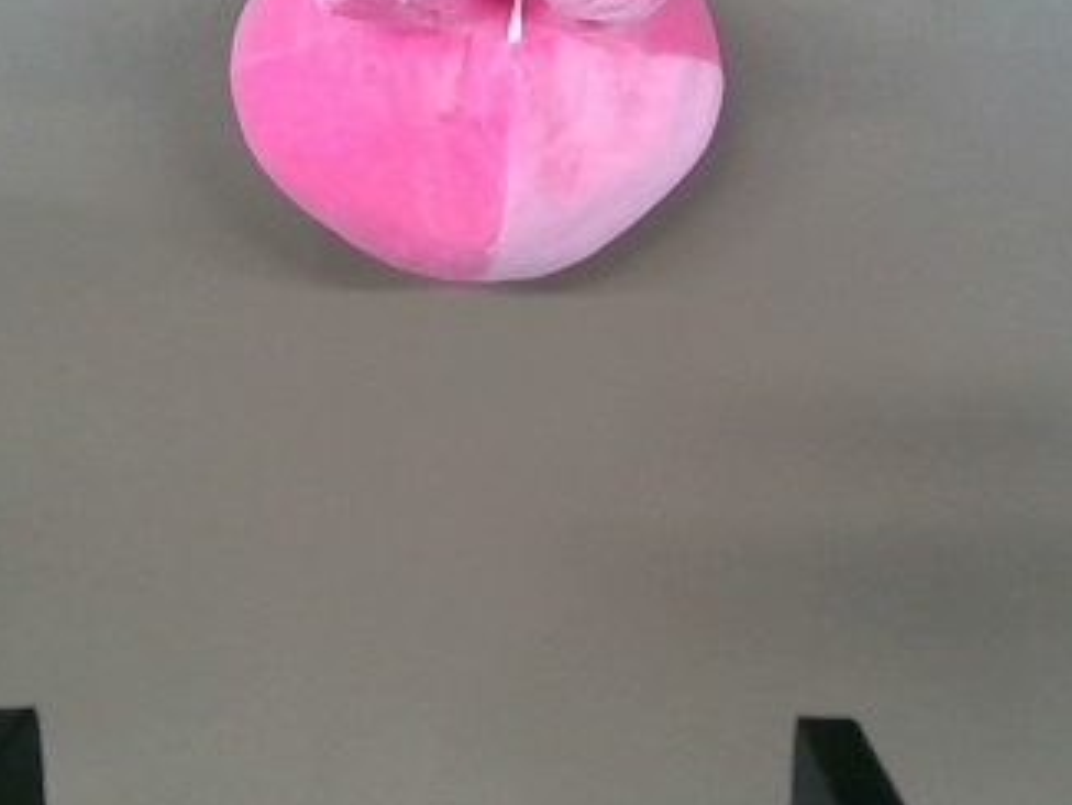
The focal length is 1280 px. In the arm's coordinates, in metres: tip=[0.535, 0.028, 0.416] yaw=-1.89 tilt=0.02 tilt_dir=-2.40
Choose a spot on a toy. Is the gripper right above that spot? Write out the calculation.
Toy: pixel (476, 67)
Where the gripper would land: (464, 301)
Error right in the image: about 0.007 m
Error up in the image: about 0.098 m
Image right, in the arm's axes = (cos(yaw), sin(yaw)) = (cos(-1.89), sin(-1.89)) = (-0.314, -0.949)
Image up, in the arm's axes = (-sin(yaw), cos(yaw)) = (0.949, -0.314)
Move = error right * image right + error up * image up = 0.007 * (-0.314, -0.949) + 0.098 * (0.949, -0.314) = (0.091, -0.037) m
Goal = tip + move = (0.535, 0.028) + (0.091, -0.037) = (0.626, -0.009) m
Distance to move = sqrt(0.091^2 + (-0.037)^2) = 0.098 m
Lined up (within 0.02 m)? 0.098 >= 0.02, so no
